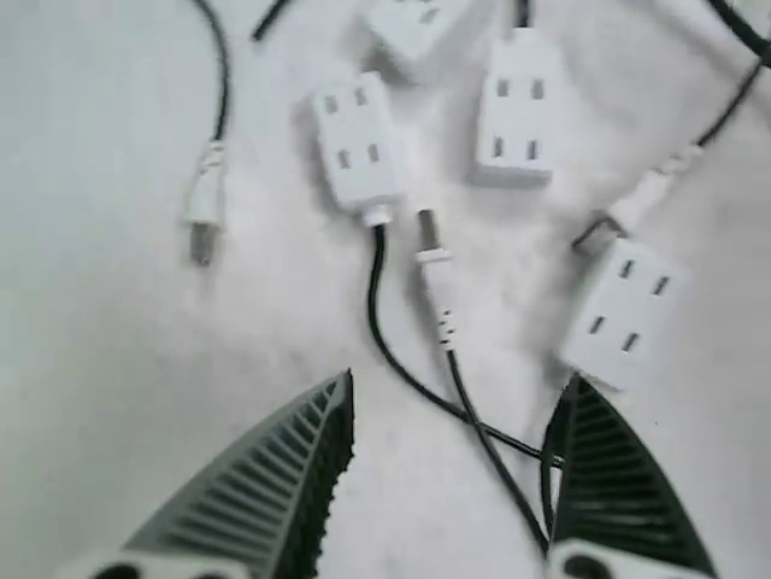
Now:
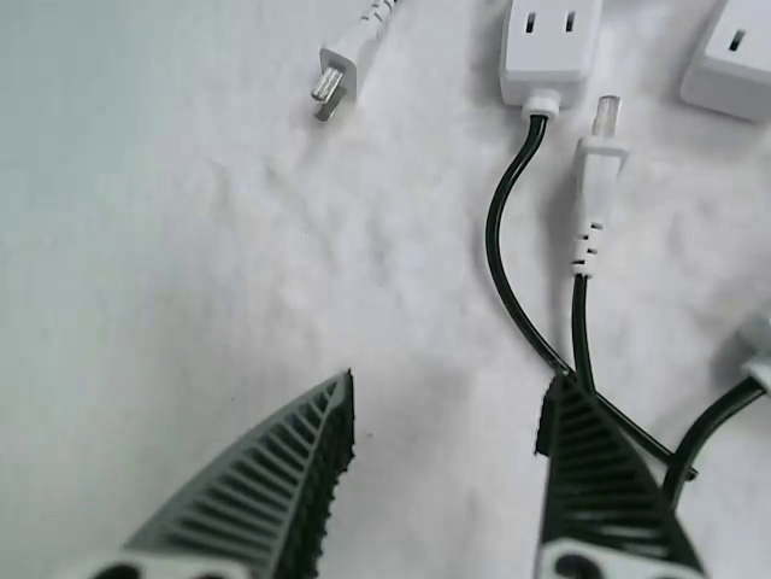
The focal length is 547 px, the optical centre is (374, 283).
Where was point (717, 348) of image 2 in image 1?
[553, 366]
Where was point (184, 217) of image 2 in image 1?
[120, 374]
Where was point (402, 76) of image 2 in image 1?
[257, 204]
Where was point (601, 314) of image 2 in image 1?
[469, 364]
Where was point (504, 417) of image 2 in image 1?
[424, 459]
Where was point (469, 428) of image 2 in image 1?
[403, 474]
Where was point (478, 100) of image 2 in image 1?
[327, 212]
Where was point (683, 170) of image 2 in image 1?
[497, 236]
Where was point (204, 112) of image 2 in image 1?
[95, 277]
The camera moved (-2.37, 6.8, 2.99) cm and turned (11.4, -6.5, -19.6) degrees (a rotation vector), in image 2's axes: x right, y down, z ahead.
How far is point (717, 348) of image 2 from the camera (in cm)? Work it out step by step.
Match in image 1: (553, 366)
Lens distortion: small
With the camera's turn undone = (553, 366) rotated by (-11.4, 6.5, 19.6) degrees = (575, 561)
Parallax in y = 561 - 348 = 213 px
Pixels from centre = 561 - 283 = 278 px
Depth = (focal length · move down - pixels from centre · move ahead) / parallax = (547 · 6.8 - 278 · 2.99) / 213 = (3719.6 - 831.22) / 213 = 2888.38 / 213 = 13.6 cm
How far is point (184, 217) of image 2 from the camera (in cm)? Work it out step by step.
Match in image 1: (120, 374)
Lens distortion: small
With the camera's turn undone = (120, 374) rotated by (-11.4, 6.5, 19.6) degrees = (150, 400)
Parallax in y = 400 - 217 = 183 px
Pixels from centre = 400 - 283 = 117 px
Depth = (focal length · move down - pixels from centre · move ahead) / parallax = (547 · 6.8 - 117 · 2.99) / 183 = (3719.6 - 349.83) / 183 = 3369.77 / 183 = 18.4 cm
